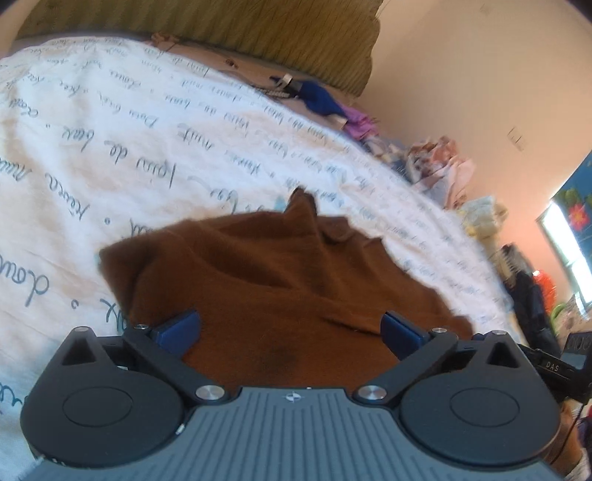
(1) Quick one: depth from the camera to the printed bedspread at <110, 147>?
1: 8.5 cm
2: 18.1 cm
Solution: 2: 18.1 cm
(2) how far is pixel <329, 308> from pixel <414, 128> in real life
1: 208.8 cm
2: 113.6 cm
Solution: 1: 208.8 cm
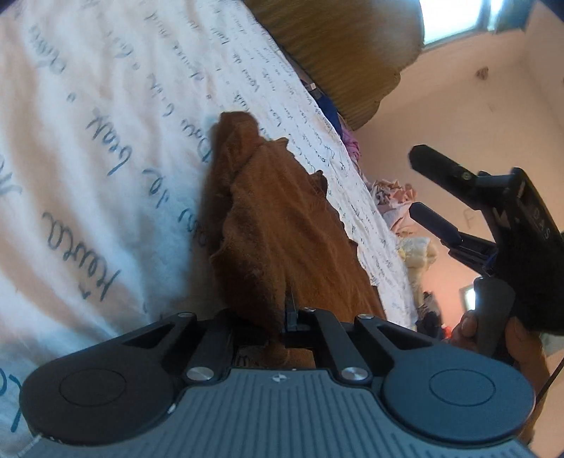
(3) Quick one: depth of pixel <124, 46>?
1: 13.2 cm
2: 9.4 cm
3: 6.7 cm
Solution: 1: 13.2 cm
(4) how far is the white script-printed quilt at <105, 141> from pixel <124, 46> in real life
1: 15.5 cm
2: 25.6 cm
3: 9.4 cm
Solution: 3: 9.4 cm
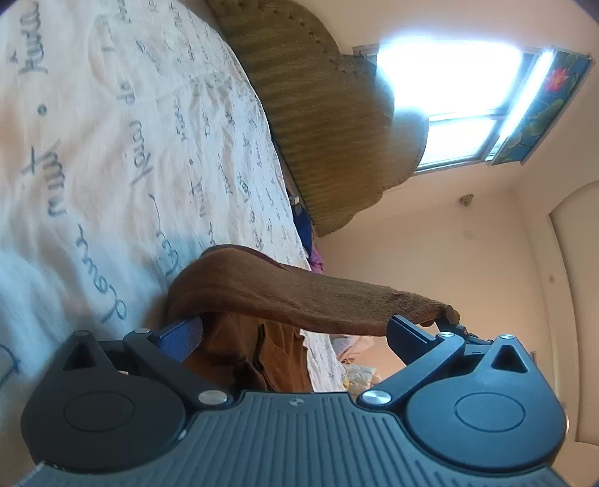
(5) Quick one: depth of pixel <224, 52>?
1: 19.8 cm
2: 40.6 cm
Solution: 2: 40.6 cm
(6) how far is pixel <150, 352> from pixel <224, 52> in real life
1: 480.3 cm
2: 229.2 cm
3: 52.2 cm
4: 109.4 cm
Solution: 3: 52.2 cm
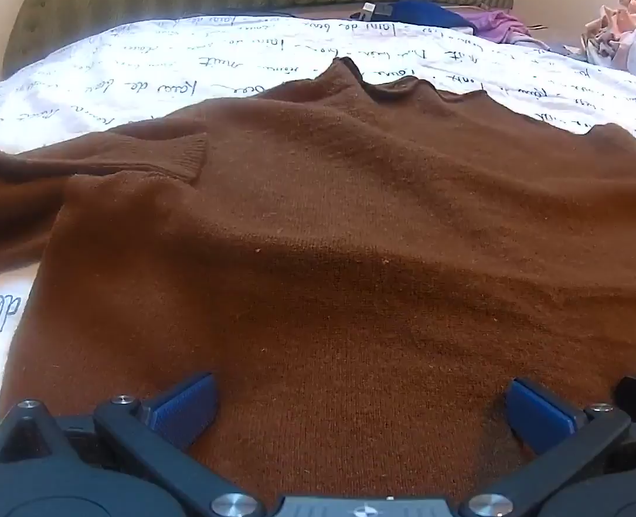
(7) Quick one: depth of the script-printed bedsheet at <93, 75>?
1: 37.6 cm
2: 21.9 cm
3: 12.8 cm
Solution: 1: 37.6 cm
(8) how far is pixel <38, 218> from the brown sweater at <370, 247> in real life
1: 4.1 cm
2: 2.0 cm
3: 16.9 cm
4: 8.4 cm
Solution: 3: 16.9 cm
